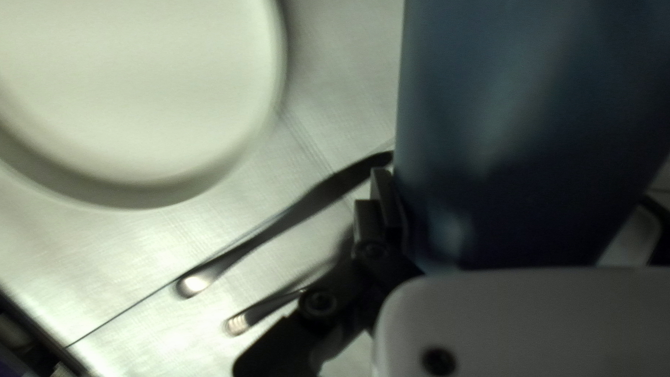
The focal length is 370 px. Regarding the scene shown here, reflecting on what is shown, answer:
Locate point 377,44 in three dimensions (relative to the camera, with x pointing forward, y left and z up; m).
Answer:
(0.297, -0.036, 0.112)

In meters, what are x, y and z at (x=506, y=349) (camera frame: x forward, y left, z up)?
(0.068, -0.032, -0.030)

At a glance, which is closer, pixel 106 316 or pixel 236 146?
pixel 236 146

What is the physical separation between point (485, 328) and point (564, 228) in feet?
0.20

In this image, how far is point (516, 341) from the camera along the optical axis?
6.9cm

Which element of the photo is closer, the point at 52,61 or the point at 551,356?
the point at 551,356

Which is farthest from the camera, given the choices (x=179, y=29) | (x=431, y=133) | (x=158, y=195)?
(x=158, y=195)

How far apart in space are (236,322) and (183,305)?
51 millimetres

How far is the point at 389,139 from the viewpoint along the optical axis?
319 mm

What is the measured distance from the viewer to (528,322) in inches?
2.85

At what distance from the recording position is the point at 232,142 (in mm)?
305

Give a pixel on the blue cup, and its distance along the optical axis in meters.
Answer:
(523, 139), 0.102 meters

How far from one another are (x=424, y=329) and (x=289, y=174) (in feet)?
0.84

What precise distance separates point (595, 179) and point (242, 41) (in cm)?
25.3

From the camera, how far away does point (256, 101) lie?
0.988 ft

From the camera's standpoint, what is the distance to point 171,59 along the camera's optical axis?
0.941 feet

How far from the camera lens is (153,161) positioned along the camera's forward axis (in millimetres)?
308

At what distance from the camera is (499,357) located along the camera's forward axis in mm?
67
